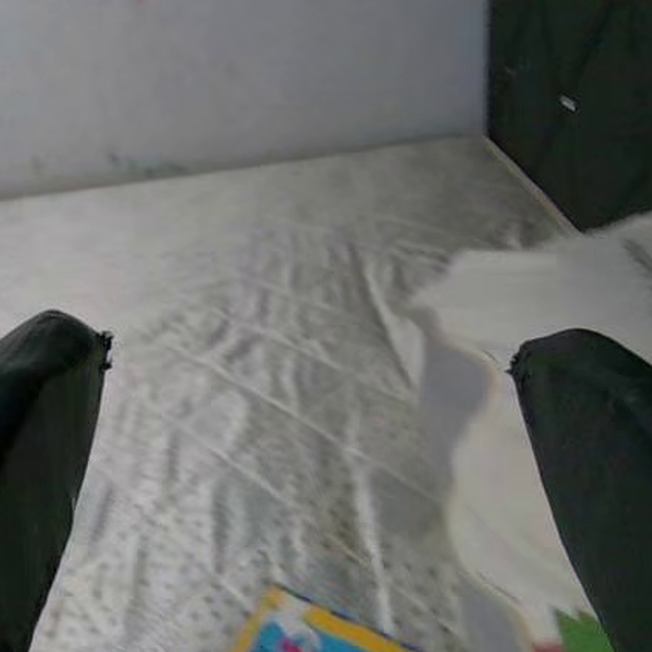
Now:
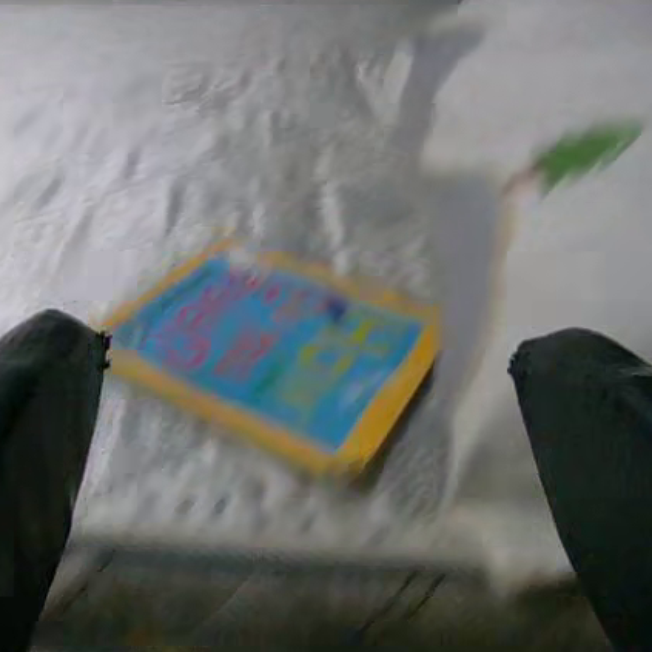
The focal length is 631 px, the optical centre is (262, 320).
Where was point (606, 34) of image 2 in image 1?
hidden
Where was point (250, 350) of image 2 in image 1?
out of view
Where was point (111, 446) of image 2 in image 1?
out of view
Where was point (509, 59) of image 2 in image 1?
hidden
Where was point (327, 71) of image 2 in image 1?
[340, 283]
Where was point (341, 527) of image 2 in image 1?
out of view
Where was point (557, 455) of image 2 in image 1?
on the gripper
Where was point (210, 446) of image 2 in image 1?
out of view
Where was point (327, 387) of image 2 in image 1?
out of view
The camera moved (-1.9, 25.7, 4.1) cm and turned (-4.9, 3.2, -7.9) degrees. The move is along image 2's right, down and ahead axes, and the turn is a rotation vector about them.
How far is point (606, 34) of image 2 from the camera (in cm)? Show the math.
Match in image 1: hidden, so can't triangulate
Depth ≈ 41.9 cm
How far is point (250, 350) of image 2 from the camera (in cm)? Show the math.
Match in image 1: out of view, so can't triangulate
Depth ≈ 41.8 cm
